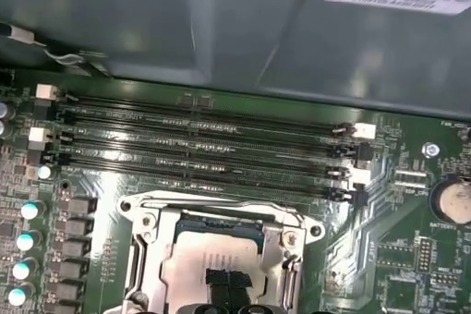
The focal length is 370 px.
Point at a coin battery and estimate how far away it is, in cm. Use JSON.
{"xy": [455, 199], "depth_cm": 17.5}
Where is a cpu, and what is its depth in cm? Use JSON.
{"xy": [204, 256], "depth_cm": 17.4}
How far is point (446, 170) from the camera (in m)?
0.182
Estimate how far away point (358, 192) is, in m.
0.172
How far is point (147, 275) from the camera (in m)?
0.176
